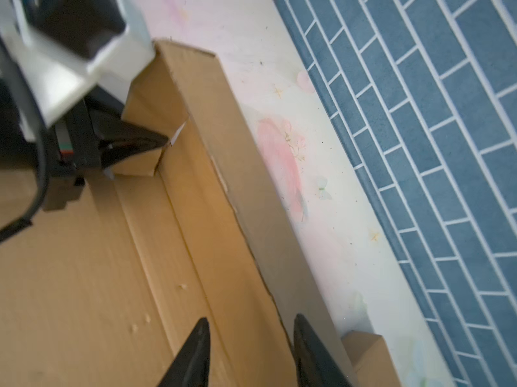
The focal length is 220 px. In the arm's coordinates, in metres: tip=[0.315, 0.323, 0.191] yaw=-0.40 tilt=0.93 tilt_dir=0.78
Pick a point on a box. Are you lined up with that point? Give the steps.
Box: pixel (79, 307)
Going straight down, the gripper lands at: (174, 307)
Error right in the image ≈ -0.085 m
Error up in the image ≈ 0.002 m
Image right, in the arm's axes = (cos(yaw), sin(yaw)) = (cos(-0.40), sin(-0.40)) = (0.921, -0.389)
Image up, in the arm's axes = (-sin(yaw), cos(yaw)) = (0.389, 0.921)
Move = error right × image right + error up × image up = -0.085 × (0.921, -0.389) + 0.002 × (0.389, 0.921) = (-0.078, 0.035) m
Target = tip + move = (0.315, 0.323) + (-0.078, 0.035) = (0.237, 0.358) m
Distance to move = √((-0.078)² + 0.035²) = 0.085 m
Lined up (within 0.02 m)? 0.085 ≥ 0.02, so no
